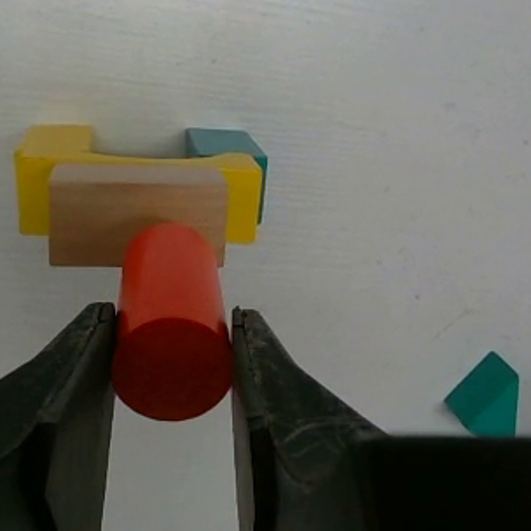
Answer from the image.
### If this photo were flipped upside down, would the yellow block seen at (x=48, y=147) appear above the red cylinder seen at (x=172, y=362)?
no

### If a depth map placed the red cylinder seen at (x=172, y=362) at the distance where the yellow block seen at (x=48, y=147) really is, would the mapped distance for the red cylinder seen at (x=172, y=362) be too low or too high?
too high

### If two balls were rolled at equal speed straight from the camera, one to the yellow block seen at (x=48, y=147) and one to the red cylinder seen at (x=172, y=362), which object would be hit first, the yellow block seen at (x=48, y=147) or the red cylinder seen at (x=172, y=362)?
the red cylinder

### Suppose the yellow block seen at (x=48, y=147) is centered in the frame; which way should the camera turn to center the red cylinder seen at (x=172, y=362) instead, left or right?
right

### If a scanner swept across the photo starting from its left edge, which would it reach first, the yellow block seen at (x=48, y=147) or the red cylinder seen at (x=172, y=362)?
the yellow block

